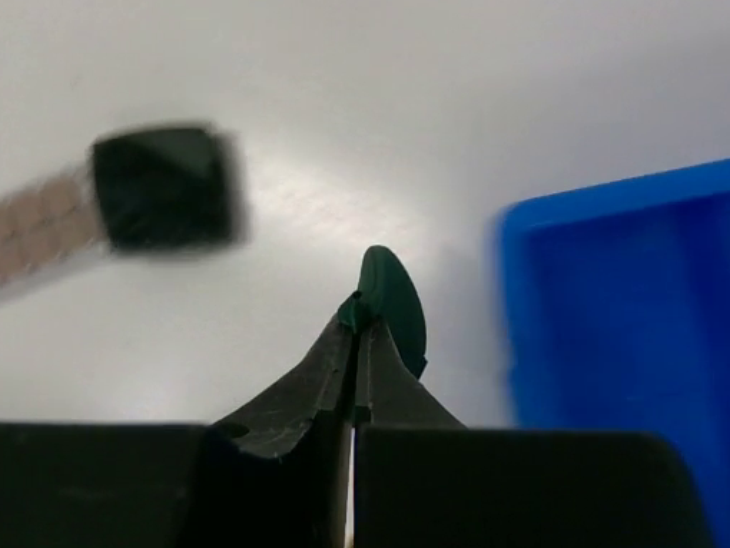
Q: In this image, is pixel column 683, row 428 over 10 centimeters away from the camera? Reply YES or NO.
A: YES
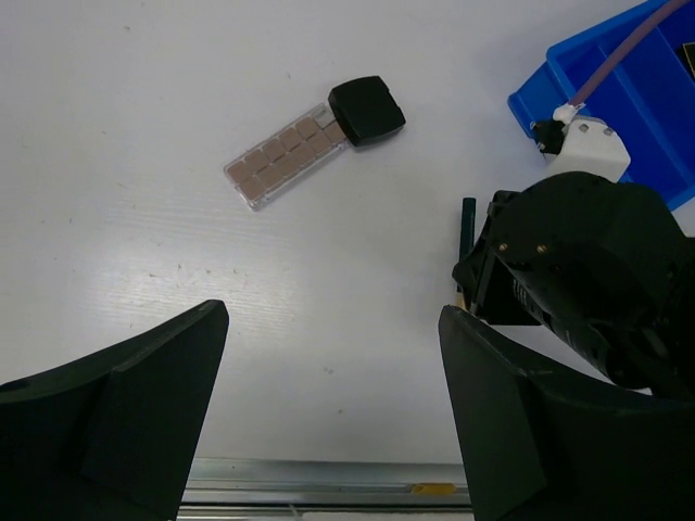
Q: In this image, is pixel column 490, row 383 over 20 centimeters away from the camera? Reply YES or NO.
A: NO
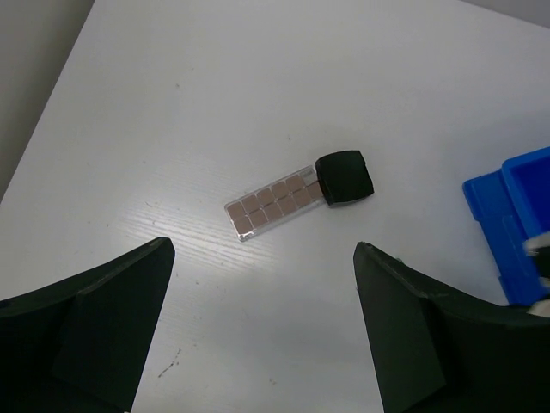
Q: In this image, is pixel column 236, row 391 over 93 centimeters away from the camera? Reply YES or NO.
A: NO
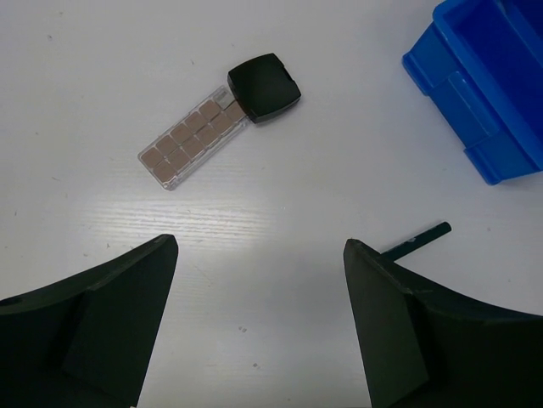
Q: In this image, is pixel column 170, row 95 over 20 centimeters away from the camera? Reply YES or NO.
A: YES
